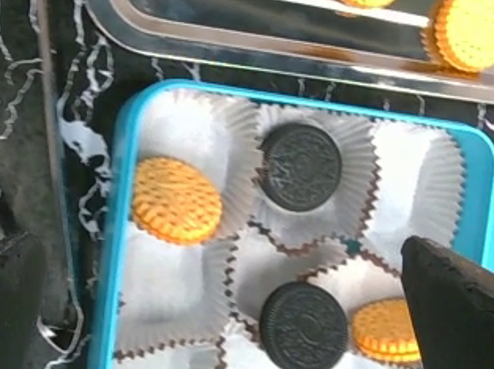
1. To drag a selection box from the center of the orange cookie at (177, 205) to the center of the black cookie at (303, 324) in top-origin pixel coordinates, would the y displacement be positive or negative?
positive
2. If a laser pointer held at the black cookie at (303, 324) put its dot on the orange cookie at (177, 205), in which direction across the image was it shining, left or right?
left
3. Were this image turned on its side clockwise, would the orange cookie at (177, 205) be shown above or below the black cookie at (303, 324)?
above
